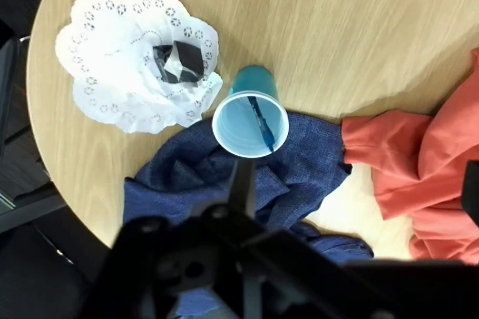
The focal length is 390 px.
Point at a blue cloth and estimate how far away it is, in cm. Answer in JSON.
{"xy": [179, 181], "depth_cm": 61.2}
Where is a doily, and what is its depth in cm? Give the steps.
Location: (124, 23)
Endpoints: (60, 63), (216, 58)
Apparent size = sqrt((216 - 60)^2 + (63 - 58)^2) = 156 px
Real size ≈ 22.2 cm
Distance from the camera = focal length * real size / apparent size = 390 * 22.2 / 156 = 55.5 cm
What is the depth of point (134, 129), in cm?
57.9
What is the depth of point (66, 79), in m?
0.577
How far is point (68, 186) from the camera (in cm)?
69.0
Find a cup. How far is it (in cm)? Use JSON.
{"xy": [236, 128], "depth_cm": 54.4}
